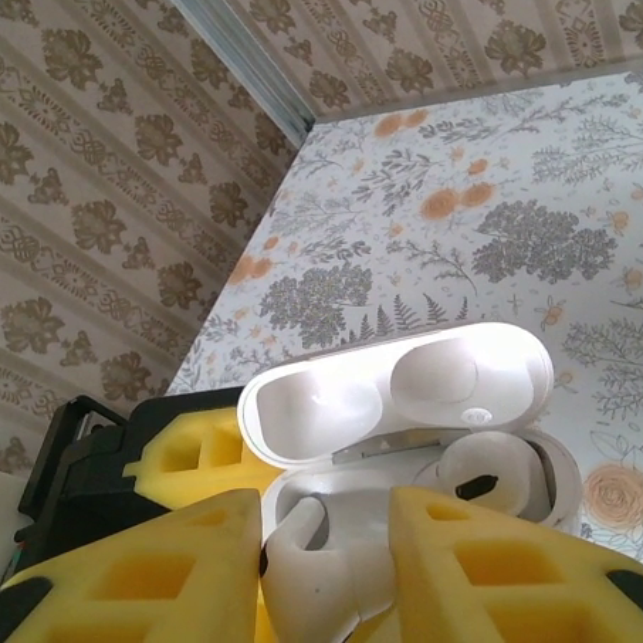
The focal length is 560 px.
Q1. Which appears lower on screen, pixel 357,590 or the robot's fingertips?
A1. In the image, pixel 357,590 appears lower than the robot's fingertips.

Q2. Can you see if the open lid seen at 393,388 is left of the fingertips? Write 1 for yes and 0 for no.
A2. 0

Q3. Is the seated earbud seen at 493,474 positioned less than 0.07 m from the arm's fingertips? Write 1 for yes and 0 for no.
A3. 1

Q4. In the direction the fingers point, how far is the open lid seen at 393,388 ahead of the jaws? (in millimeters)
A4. Still 15 mm.

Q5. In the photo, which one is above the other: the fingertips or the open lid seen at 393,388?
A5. In the photo, the open lid seen at 393,388 is above the fingertips.

